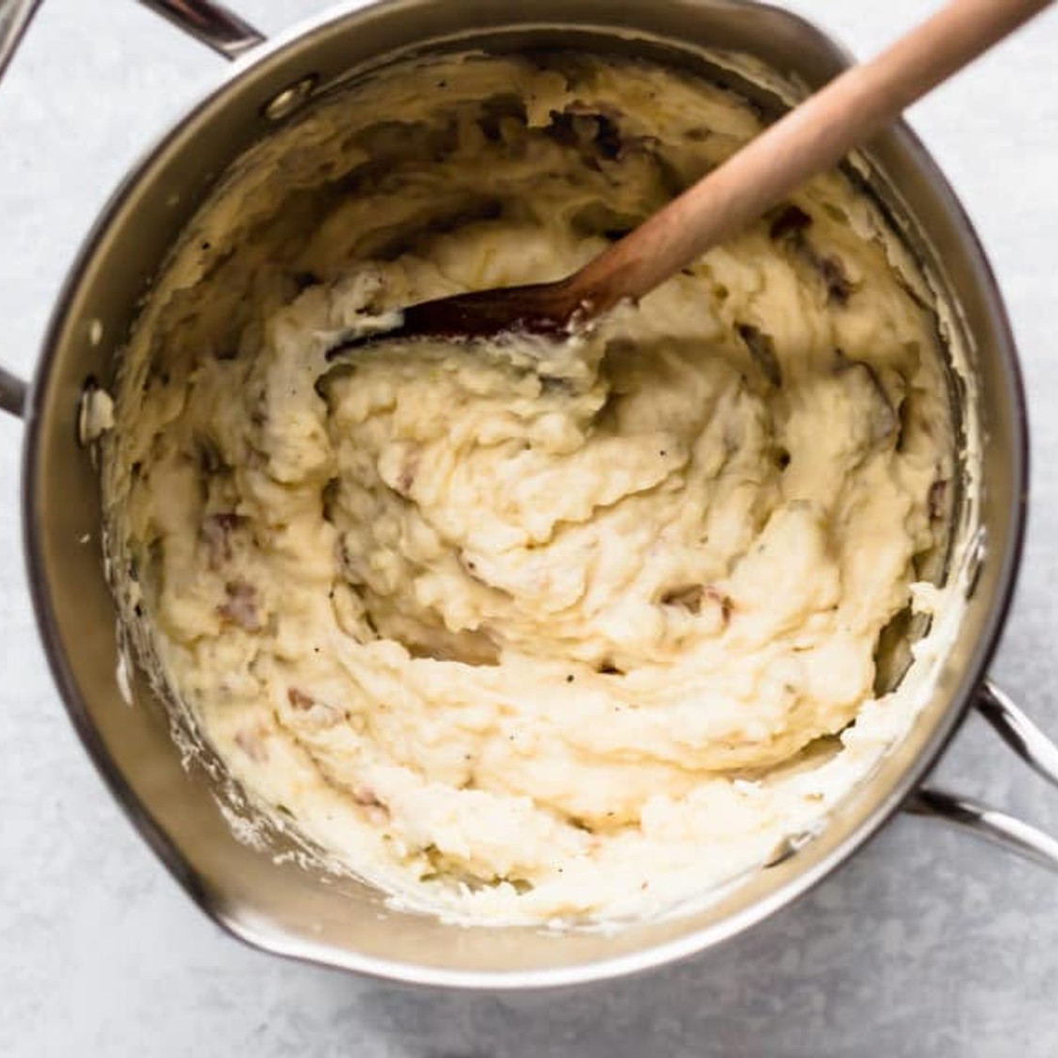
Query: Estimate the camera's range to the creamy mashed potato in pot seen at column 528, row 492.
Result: 56.2 cm
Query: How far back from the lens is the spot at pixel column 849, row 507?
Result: 55.0 cm
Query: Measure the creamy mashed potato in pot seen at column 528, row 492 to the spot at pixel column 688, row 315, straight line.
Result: 5.3 cm
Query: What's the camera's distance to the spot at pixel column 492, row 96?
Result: 54.6 cm
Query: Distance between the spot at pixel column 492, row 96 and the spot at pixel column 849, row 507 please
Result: 11.6 cm
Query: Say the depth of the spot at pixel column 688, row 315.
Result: 56.6 cm
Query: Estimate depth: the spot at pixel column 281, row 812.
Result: 54.8 cm
